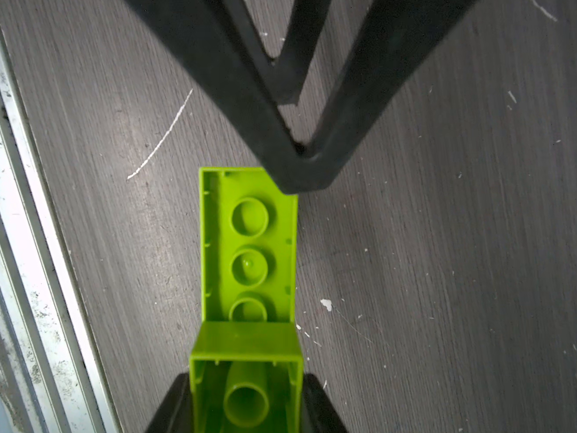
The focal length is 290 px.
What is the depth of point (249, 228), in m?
0.10
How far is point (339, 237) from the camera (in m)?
0.22
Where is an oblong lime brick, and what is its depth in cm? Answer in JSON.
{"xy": [246, 246], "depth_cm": 9.7}
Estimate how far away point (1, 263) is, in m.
0.23
